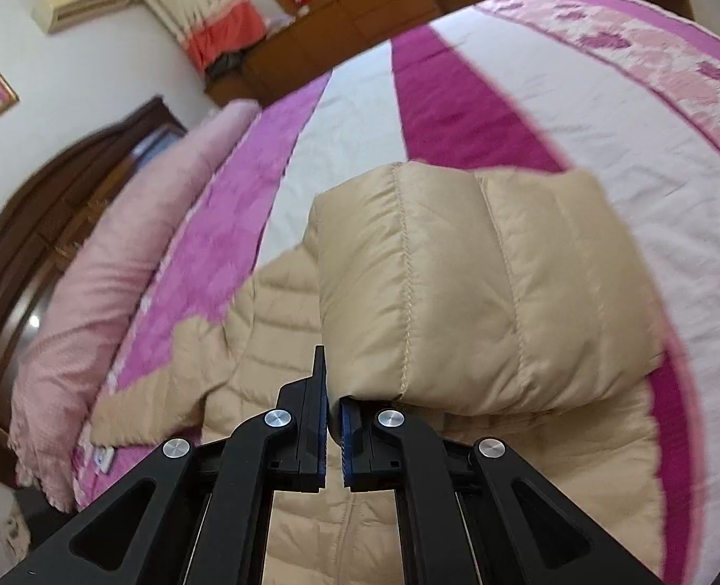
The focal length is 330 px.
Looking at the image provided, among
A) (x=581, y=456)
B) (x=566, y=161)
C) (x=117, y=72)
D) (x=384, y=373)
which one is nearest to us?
(x=384, y=373)

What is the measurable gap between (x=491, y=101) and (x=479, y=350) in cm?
47.1

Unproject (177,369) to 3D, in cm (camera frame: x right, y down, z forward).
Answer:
(-23.1, 10.2, 36.1)

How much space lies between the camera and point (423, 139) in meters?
0.446

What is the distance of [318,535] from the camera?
7.68 inches

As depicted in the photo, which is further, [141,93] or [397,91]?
[141,93]

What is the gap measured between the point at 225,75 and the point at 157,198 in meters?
1.514

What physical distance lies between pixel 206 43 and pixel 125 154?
1.056 metres

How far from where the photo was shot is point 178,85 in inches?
62.68

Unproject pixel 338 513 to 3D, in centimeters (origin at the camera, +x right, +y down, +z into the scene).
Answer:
(-1.2, 16.5, 20.2)

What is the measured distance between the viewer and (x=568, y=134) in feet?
0.971

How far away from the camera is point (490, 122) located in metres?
0.386

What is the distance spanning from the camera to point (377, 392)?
0.091 meters

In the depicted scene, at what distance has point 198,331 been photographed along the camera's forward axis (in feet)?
1.310

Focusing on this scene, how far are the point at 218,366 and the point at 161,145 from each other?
63.57 inches

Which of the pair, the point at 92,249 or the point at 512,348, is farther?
the point at 92,249

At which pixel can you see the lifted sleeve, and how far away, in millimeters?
(475, 288), 110 millimeters

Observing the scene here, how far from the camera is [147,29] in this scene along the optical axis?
133.3cm
